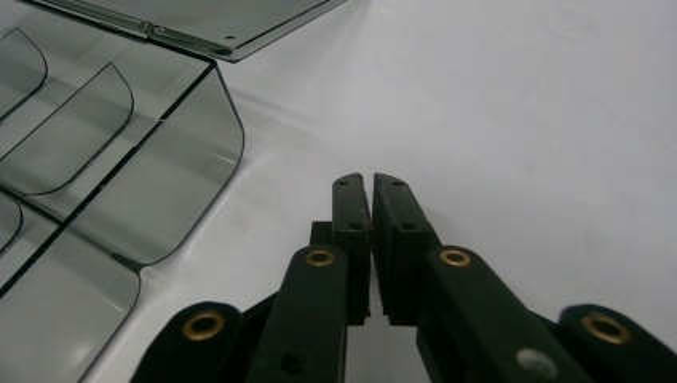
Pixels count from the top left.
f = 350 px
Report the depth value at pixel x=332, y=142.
Around 143 mm.
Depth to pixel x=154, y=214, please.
Its depth is about 131 mm.
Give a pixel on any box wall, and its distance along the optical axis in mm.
x=162, y=182, 137 mm
